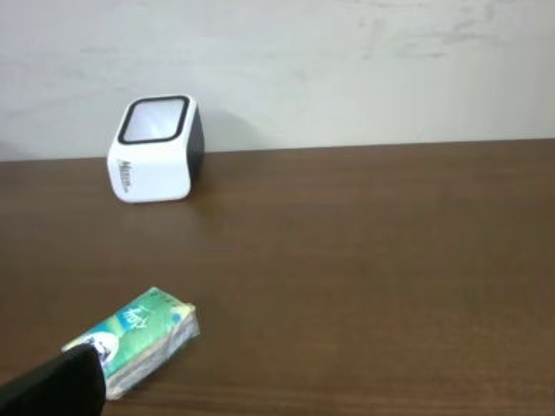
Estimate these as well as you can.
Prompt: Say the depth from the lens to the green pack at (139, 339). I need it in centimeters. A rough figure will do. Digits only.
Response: 32

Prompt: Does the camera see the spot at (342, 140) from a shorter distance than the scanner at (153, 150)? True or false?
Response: False

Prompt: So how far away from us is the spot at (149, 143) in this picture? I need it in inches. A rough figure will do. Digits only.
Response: 21

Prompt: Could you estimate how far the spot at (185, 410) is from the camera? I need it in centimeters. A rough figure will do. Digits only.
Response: 30

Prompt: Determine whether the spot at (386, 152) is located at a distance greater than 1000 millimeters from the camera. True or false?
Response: False

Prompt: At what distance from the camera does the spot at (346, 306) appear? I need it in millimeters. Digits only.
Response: 358

